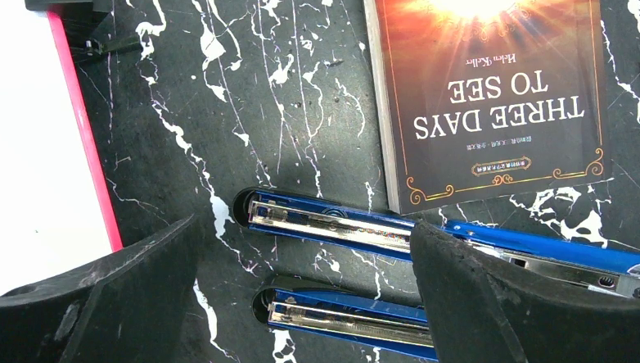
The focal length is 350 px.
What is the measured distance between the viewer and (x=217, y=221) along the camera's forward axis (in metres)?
0.23

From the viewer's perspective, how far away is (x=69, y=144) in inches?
7.12

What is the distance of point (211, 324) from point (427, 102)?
203 millimetres

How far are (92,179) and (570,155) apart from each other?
286mm

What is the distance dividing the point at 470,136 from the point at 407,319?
0.12 meters

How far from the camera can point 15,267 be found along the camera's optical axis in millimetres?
165

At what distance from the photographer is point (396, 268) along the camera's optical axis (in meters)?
0.24

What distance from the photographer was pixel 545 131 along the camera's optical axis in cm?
22.6

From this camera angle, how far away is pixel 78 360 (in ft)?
0.23

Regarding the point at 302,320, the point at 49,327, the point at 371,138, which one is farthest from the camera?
the point at 371,138

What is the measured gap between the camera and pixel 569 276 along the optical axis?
21.4 centimetres

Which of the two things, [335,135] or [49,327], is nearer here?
[49,327]

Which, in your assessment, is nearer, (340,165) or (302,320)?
(302,320)

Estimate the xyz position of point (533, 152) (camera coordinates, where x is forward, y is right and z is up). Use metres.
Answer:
(0.227, 0.135, 0.018)

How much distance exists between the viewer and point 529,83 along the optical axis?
8.80 inches

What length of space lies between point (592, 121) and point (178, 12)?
272 millimetres

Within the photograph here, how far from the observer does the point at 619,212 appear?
0.790ft

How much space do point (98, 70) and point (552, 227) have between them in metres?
0.32

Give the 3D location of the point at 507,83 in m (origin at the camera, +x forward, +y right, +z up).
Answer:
(0.222, 0.116, 0.061)

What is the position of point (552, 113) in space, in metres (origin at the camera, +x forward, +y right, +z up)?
(0.225, 0.147, 0.043)

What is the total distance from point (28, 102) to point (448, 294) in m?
0.21

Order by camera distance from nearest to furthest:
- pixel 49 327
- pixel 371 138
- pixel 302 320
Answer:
1. pixel 49 327
2. pixel 302 320
3. pixel 371 138
